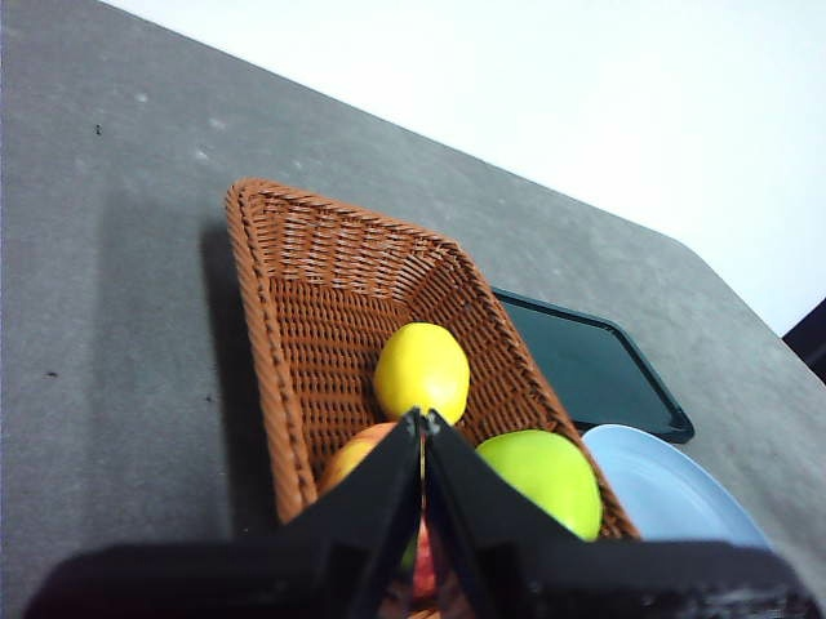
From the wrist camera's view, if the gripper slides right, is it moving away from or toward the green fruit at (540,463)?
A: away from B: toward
B: toward
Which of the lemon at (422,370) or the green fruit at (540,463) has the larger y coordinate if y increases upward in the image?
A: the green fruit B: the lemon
B: the lemon
